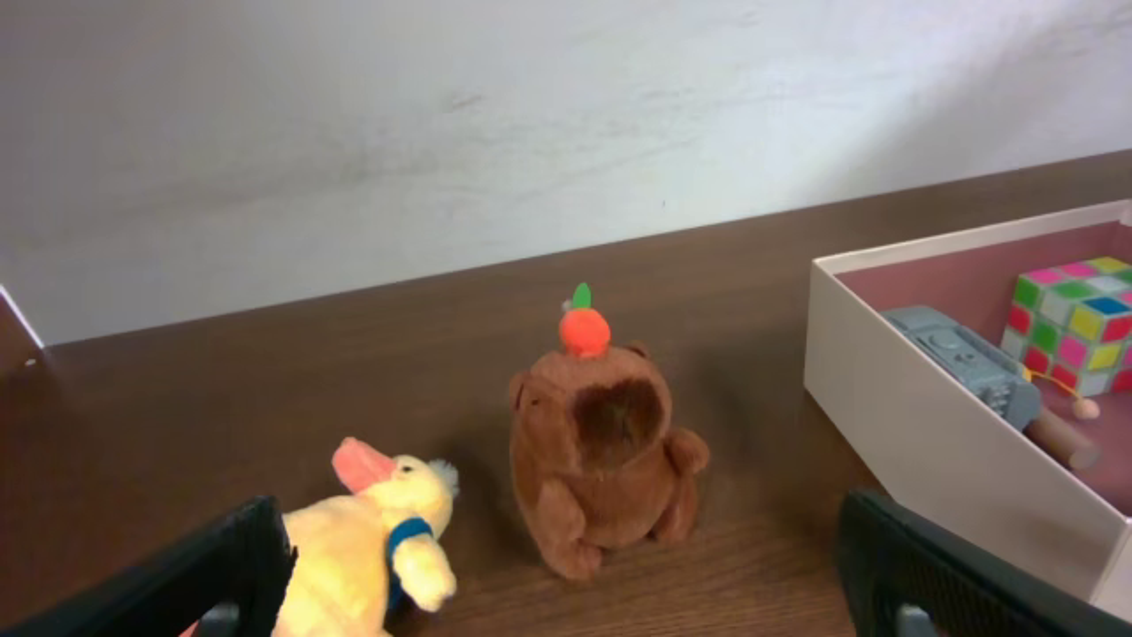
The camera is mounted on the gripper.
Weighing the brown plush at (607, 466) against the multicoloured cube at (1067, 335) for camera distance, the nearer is the brown plush.
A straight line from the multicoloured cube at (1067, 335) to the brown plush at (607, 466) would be 28 cm long.
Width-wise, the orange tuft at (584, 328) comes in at 2 cm.
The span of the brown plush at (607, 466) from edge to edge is 8 cm.
